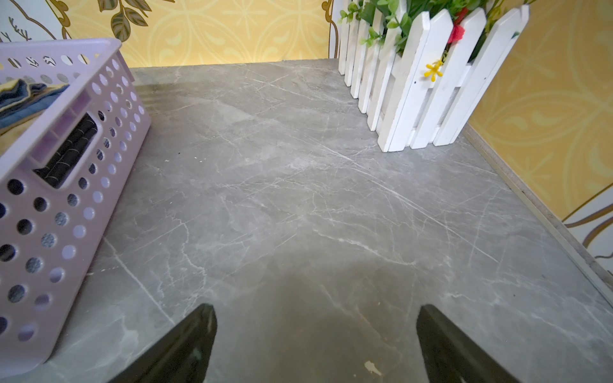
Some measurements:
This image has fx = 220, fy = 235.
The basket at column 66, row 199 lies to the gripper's left.
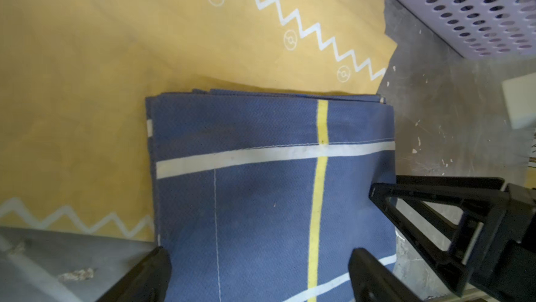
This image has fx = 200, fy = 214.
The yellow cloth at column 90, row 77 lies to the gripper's left.
